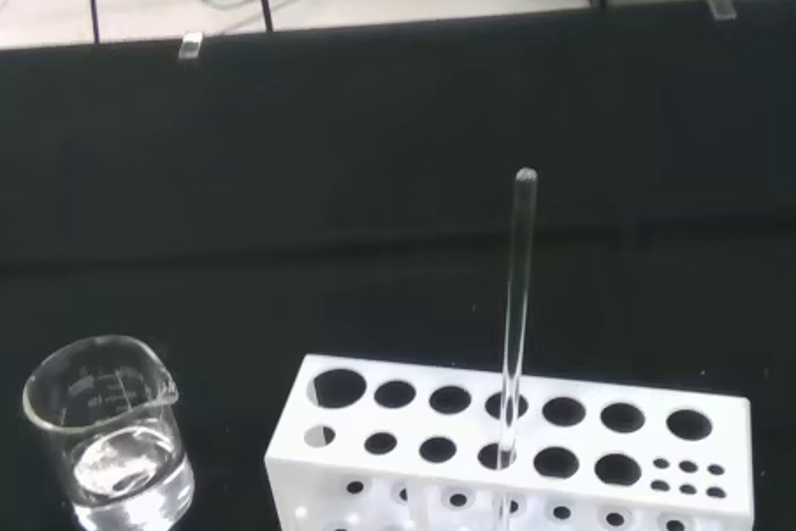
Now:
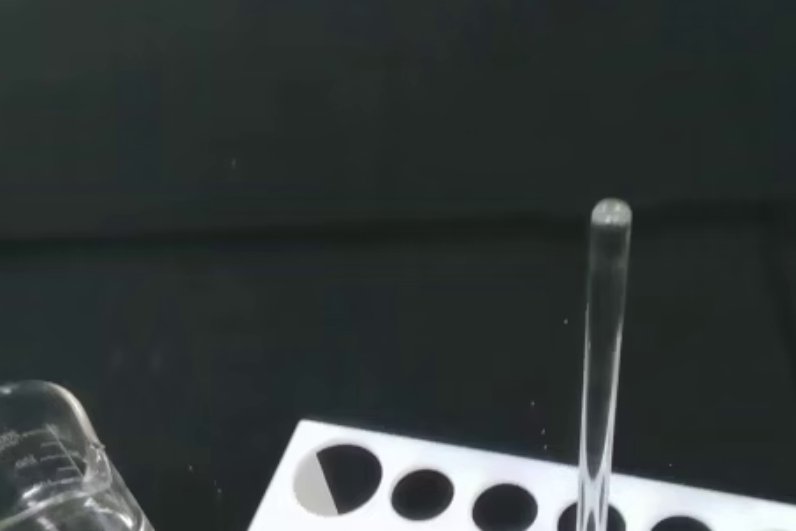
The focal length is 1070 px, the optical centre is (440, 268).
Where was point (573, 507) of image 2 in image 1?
[496, 394]
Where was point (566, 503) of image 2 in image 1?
[490, 394]
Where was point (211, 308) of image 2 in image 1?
[203, 309]
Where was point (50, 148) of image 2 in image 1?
[51, 197]
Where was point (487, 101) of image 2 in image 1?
[403, 158]
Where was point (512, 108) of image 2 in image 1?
[423, 163]
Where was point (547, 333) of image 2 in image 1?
[460, 318]
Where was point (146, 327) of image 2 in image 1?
[153, 325]
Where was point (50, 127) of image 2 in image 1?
[48, 181]
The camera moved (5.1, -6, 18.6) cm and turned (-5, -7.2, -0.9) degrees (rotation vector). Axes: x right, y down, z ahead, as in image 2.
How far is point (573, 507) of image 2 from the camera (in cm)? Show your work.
Match in image 1: (496, 394)
Lens distortion: small
Corrected for the turn = (496, 394) rotated by (5, 7.2, 0.9) degrees = (630, 303)
Disparity in y = 303 - 507 = -204 px
Pixels from centre = 303 - 268 = 35 px
Depth = (focal length · move down - pixels from centre · move ahead) / disparity = (1070 · (-6) - 35 · 18.6) / (-204) = (-6420 - 651) / (-204) = -7071 / (-204) = 34.7 cm
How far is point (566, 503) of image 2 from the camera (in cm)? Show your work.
Match in image 1: (490, 394)
Lens distortion: small
Corrected for the turn = (490, 394) rotated by (5, 7.2, 0.9) degrees = (624, 303)
Disparity in y = 303 - 503 = -200 px
Pixels from centre = 303 - 268 = 35 px
Depth = (focal length · move down - pixels from centre · move ahead) / disparity = (1070 · (-6) - 35 · 18.6) / (-200) = (-6420 - 651) / (-200) = -7071 / (-200) = 35.4 cm
